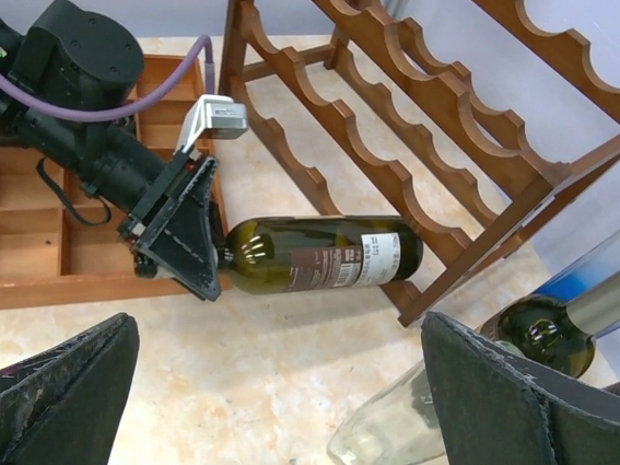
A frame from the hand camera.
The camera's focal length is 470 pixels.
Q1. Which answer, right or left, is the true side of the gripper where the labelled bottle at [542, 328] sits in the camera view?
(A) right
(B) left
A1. (A)

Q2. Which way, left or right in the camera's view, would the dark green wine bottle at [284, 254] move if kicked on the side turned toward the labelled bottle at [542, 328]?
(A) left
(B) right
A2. (A)

